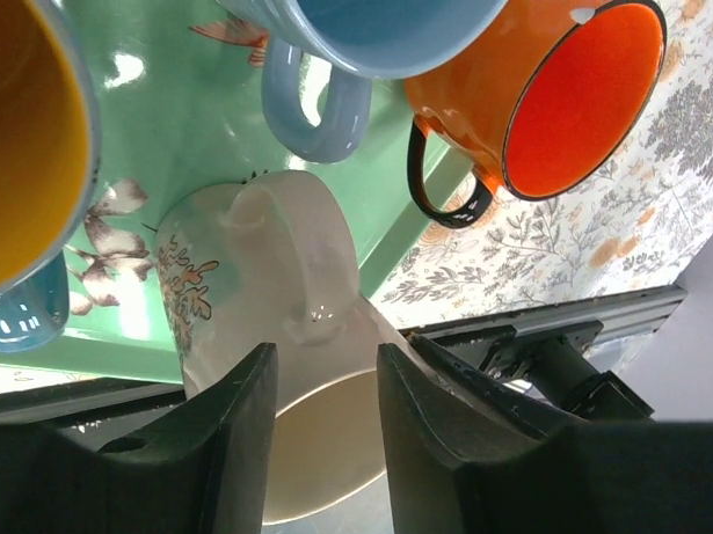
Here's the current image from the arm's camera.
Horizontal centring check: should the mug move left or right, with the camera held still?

Right

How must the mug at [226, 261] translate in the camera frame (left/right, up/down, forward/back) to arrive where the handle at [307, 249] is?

3.4cm to the right, 0.2cm up, 3.6cm back

